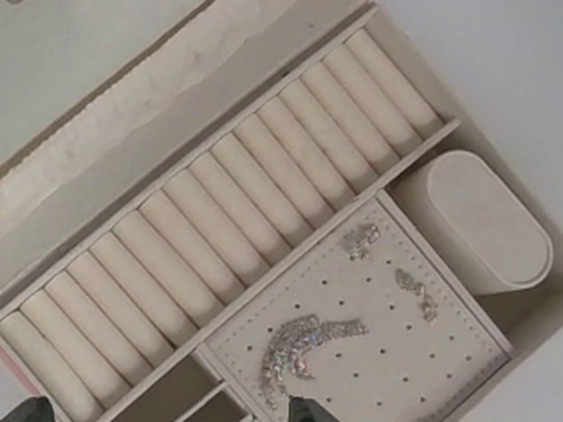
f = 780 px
- How wide is the lid located at (484, 213) from the gripper's point of view, in millimeters?
= 30
- How much distance separates the camera from the lid located at (484, 213), in millimeters?
= 342
- Next: overall length of the lid located at (484, 213). (in millimeters)
= 70
